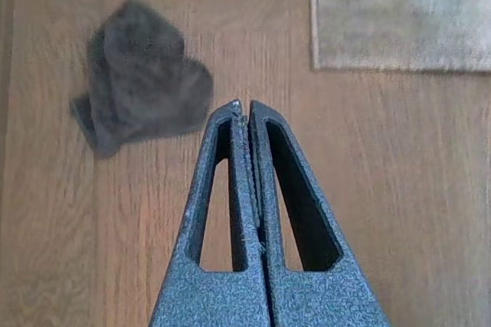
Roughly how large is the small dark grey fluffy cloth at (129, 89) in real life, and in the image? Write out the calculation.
Real span: about 16.7 cm
Edge pixels: (81, 126), (184, 49)
Apparent span = sqrt((184 - 81)^2 + (126 - 49)^2) = 129 px
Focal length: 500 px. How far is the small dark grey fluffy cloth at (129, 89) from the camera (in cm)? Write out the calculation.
Distance from the camera = focal length * real span / apparent span = 500 * 16.7 / 129 = 64.7 cm
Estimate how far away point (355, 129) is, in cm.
65.3
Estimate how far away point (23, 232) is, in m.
0.628
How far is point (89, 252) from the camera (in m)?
0.629
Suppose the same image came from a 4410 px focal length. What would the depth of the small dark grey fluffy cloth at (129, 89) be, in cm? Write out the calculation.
Distance from the camera = focal length * real span / apparent span = 4410 * 16.7 / 129 = 570.9 cm
